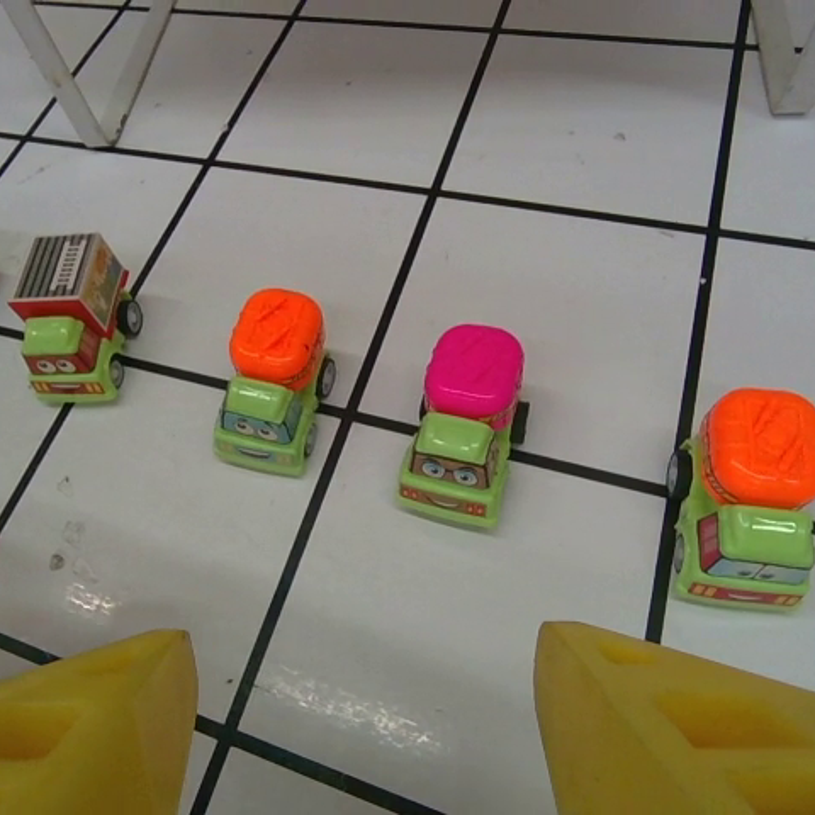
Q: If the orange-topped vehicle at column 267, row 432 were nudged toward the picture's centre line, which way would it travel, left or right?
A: Right
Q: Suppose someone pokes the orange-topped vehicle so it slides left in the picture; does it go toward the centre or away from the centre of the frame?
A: Away from the centre
